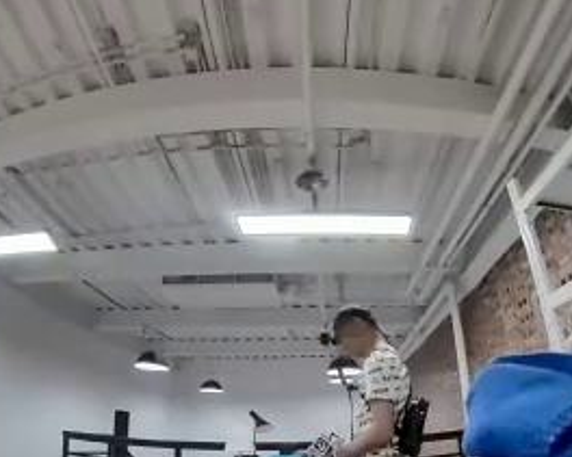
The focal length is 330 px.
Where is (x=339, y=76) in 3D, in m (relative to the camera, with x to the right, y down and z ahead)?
(0.260, -0.850, 1.806)

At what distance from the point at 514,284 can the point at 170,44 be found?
2841 mm

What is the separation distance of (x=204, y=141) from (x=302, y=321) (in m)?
2.777

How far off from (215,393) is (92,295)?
7.434ft

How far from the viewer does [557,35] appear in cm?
133.9

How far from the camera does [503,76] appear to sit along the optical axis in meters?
1.752

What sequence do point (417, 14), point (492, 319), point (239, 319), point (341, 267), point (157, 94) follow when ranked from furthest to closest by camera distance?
point (239, 319)
point (341, 267)
point (492, 319)
point (157, 94)
point (417, 14)

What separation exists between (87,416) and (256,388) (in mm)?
2528

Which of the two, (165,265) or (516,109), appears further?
(165,265)

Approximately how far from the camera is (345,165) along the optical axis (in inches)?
98.83

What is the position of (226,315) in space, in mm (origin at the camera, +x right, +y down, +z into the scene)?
(-860, 1173, 4534)

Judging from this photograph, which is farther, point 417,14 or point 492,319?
point 492,319

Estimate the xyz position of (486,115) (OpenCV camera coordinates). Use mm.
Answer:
(1044, -677, 1594)

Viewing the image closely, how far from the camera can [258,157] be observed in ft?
8.308

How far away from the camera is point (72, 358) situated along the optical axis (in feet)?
13.674

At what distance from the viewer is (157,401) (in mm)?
4630

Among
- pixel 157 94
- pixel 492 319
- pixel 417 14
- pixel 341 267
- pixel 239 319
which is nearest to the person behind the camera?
pixel 417 14

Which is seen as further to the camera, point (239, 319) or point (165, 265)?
point (239, 319)

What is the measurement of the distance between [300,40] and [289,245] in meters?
1.994

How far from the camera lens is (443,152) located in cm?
226.2

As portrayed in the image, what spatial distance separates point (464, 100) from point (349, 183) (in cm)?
116.2

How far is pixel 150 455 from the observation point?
4.083 meters

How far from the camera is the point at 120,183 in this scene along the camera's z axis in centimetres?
280.6
